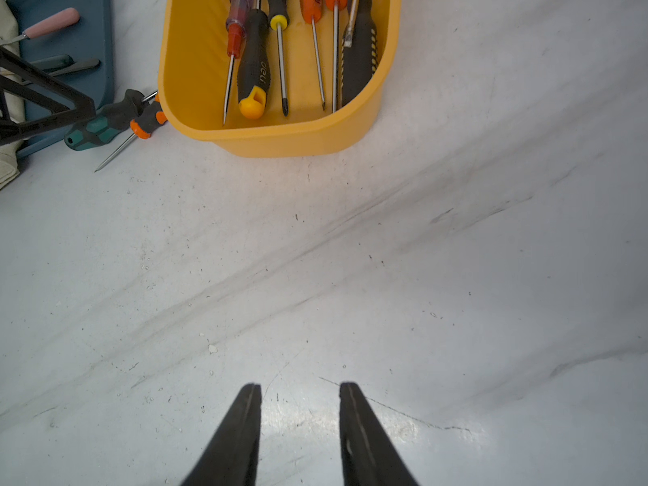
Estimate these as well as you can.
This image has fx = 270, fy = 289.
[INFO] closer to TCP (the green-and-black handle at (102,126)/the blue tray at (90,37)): the green-and-black handle
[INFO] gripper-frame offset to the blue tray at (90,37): 10.1 inches left, 5.9 inches up and 13.1 inches forward
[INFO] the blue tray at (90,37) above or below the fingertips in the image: above
